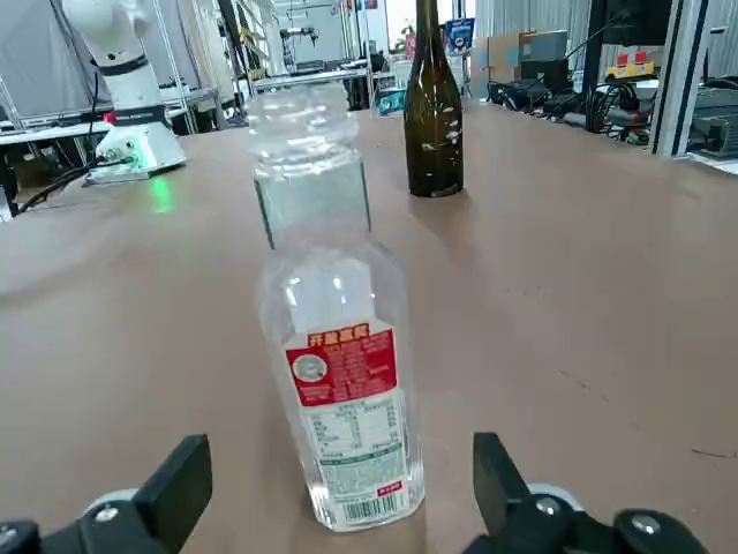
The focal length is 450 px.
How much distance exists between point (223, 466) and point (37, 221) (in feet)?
2.60

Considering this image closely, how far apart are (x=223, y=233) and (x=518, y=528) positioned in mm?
605

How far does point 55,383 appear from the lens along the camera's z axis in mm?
357

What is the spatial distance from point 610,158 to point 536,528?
795 mm

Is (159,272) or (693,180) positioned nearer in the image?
(159,272)

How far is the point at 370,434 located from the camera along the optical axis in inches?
7.47

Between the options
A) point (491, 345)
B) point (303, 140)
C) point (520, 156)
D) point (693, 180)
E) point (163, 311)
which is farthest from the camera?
point (520, 156)

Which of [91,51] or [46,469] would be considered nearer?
[46,469]

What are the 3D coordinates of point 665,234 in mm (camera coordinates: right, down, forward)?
(318, -48, 477)

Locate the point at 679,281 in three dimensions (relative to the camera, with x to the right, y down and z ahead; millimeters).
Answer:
(274, 2, 392)

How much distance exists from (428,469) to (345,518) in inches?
2.23

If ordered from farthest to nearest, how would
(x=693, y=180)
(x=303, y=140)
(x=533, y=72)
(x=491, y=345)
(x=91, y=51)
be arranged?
(x=533, y=72), (x=91, y=51), (x=693, y=180), (x=491, y=345), (x=303, y=140)

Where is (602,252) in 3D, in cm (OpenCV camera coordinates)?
(23.9, -2.8, 45.8)

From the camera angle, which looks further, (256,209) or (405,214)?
(256,209)

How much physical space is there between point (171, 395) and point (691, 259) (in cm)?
47.8

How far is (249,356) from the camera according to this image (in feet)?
1.19

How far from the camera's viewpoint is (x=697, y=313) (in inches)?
13.66

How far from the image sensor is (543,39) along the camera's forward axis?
1469mm

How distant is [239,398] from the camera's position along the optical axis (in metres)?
0.32

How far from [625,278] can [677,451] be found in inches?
7.99

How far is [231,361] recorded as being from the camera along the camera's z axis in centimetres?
35.8

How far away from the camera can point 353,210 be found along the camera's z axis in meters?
0.16

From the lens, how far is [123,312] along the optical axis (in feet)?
1.49
